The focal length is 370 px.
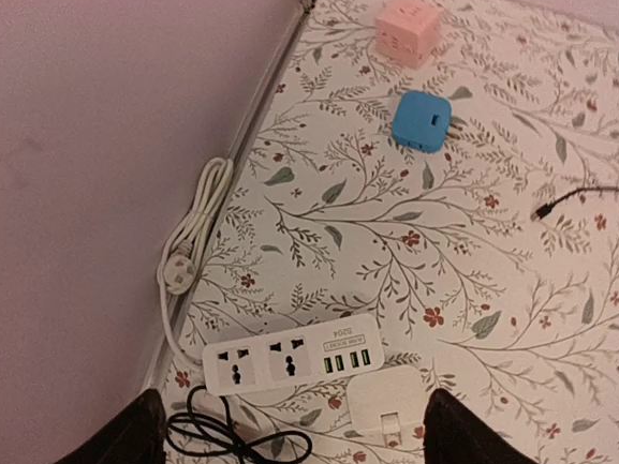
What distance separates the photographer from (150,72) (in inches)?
11.67

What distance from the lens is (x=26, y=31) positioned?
16.8 cm

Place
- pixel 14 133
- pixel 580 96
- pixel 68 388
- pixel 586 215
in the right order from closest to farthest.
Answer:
1. pixel 14 133
2. pixel 68 388
3. pixel 586 215
4. pixel 580 96

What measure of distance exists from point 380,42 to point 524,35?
0.205 metres

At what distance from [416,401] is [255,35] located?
47.1 cm

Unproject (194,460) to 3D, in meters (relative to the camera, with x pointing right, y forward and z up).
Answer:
(-0.112, 0.305, -0.229)

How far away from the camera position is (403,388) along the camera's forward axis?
0.920ft

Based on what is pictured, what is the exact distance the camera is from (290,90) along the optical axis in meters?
0.419

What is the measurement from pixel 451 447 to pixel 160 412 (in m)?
0.072

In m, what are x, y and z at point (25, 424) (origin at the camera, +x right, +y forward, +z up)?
(-0.247, 0.223, -0.173)

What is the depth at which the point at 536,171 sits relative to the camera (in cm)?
32.8

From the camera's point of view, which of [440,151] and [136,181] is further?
[440,151]

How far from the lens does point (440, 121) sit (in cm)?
35.1

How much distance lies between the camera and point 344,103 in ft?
1.303

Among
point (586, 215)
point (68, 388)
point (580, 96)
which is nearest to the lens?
point (68, 388)

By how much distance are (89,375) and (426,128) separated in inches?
16.55

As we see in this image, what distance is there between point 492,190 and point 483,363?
167mm

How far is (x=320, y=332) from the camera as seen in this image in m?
0.295

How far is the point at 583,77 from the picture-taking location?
347mm

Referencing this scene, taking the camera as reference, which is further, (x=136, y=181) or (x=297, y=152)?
(x=297, y=152)

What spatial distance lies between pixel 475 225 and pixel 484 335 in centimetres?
10.4

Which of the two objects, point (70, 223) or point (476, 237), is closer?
point (70, 223)

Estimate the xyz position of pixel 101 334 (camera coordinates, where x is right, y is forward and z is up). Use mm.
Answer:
(-202, 308, -102)
